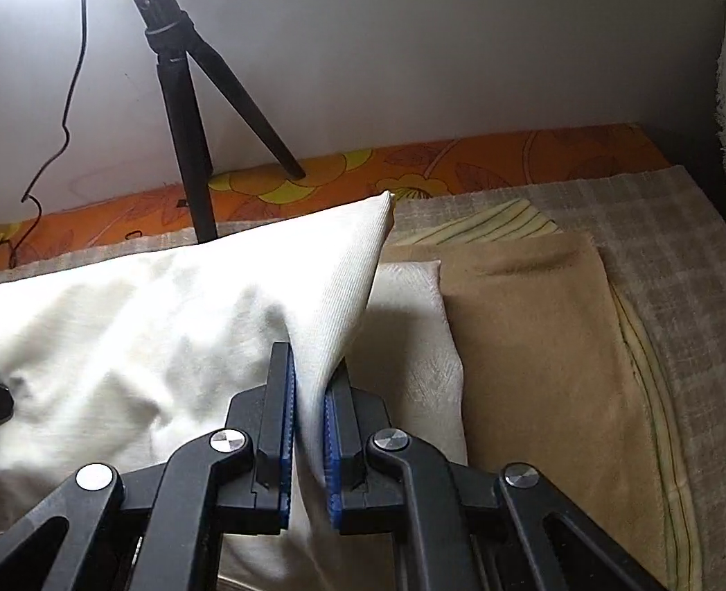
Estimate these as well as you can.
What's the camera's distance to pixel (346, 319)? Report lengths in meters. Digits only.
0.111
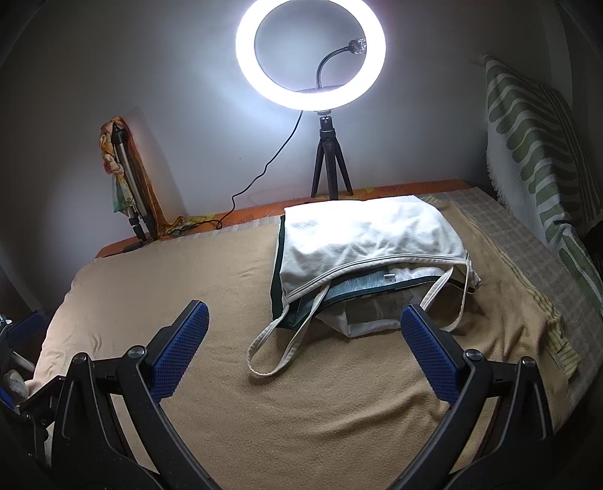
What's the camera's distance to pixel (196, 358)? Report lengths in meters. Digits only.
0.249
